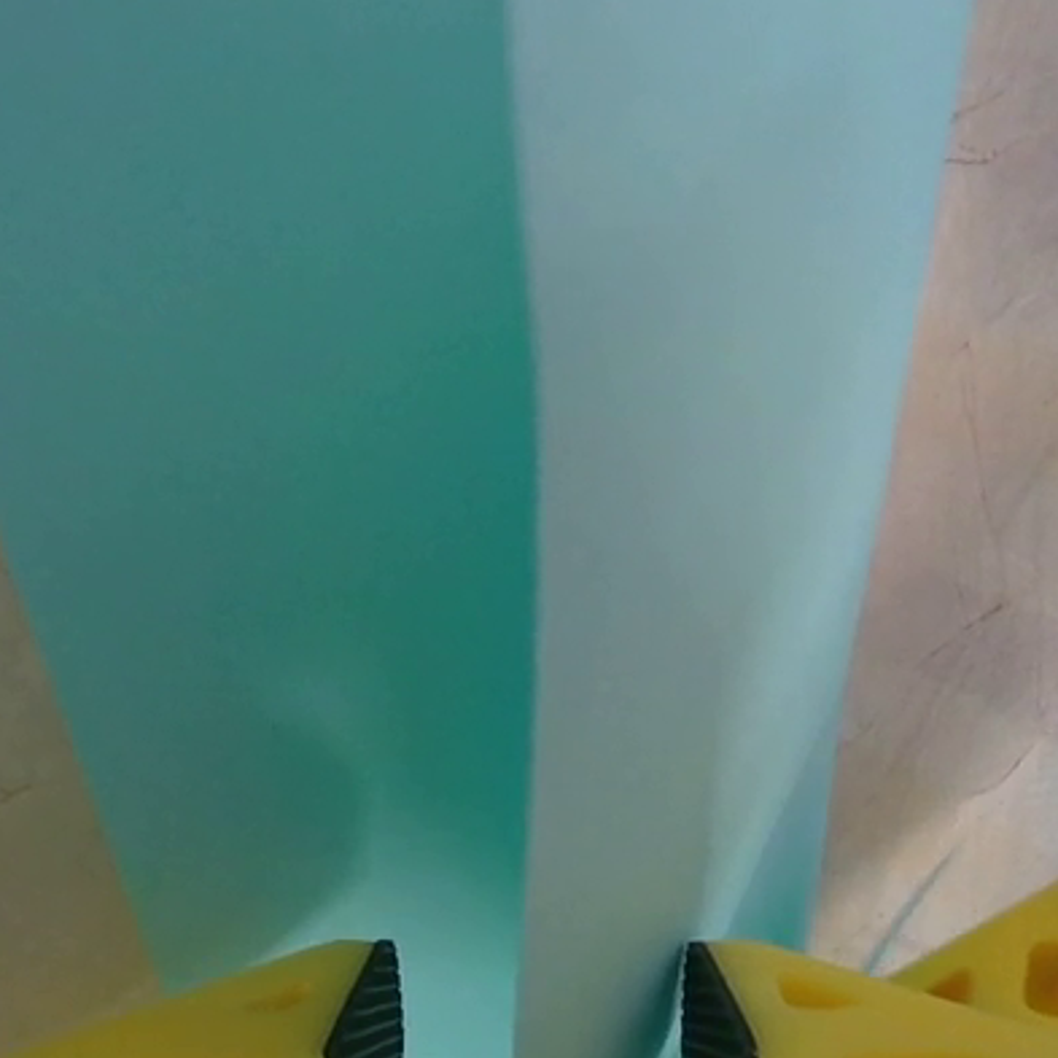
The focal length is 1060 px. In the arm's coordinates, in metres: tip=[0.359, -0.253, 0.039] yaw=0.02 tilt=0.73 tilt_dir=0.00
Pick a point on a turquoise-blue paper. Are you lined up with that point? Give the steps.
Turquoise-blue paper: pixel (418, 313)
Where the gripper would land if lowered vertically: (415, 885)
Error right in the image ≈ 0.004 m
Error up in the image ≈ 0.055 m
Image right, in the arm's axes = (cos(yaw), sin(yaw)) = (cos(0.02), sin(0.02)) = (1.000, 0.020)
Image up, in the arm's axes = (-sin(yaw), cos(yaw)) = (-0.020, 1.000)
Move = error right × image right + error up × image up = 0.004 × (1.000, 0.020) + 0.055 × (-0.020, 1.000) = (0.003, 0.055) m
Goal = tip + move = (0.359, -0.253) + (0.003, 0.055) = (0.362, -0.198) m
Length of the move = √(0.003² + 0.055²) = 0.055 m
Lined up (within 0.02 m)? 0.055 ≥ 0.02, so no
